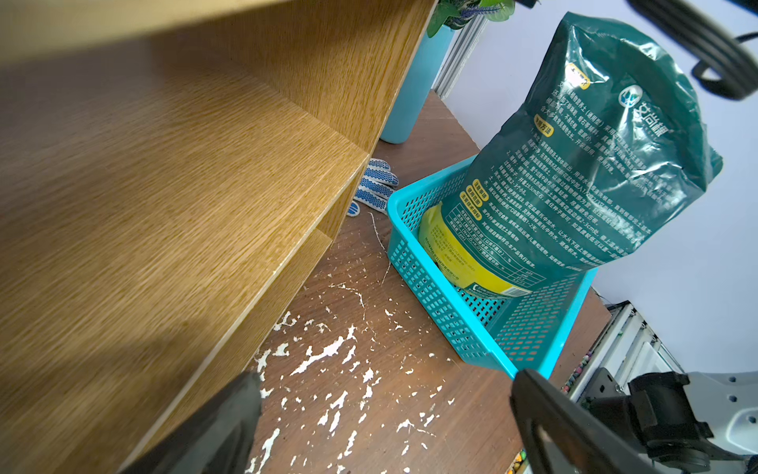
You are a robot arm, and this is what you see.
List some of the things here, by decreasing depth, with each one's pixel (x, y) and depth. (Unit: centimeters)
- blue and white glove: [378, 183], 48.7 cm
- turquoise plastic basket: [531, 331], 36.4 cm
- green plastic bag: [608, 144], 26.6 cm
- wooden shelf: [159, 200], 16.2 cm

